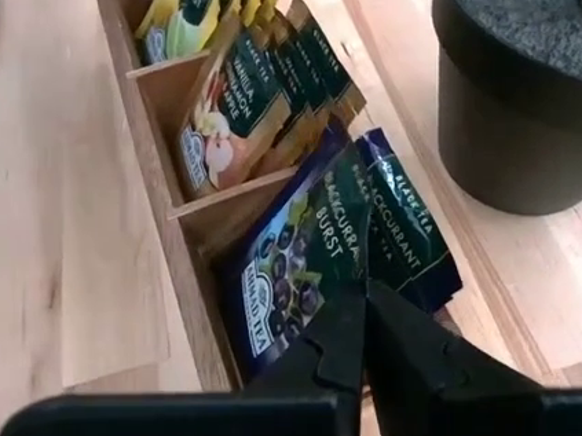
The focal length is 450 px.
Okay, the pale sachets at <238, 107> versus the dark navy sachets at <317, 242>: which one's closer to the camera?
The dark navy sachets.
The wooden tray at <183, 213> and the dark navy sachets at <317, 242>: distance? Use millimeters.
53 mm.
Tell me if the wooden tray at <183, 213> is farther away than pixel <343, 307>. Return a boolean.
True
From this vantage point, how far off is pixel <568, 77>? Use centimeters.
12 cm.
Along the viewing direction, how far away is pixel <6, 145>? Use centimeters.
25 cm.
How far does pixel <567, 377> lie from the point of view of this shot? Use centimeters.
17 cm.
